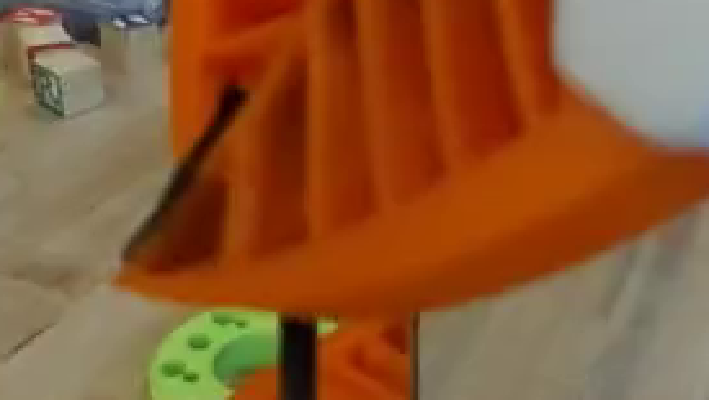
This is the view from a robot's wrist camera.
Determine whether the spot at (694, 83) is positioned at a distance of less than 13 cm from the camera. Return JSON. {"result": true}
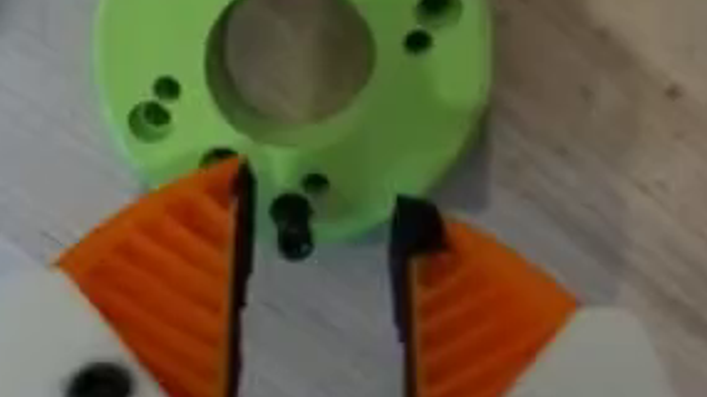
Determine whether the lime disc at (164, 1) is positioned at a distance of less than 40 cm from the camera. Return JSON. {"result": true}
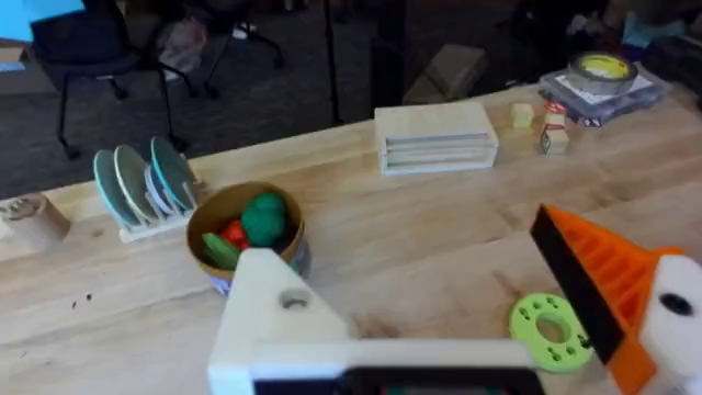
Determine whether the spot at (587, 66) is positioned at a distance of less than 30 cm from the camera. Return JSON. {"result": false}
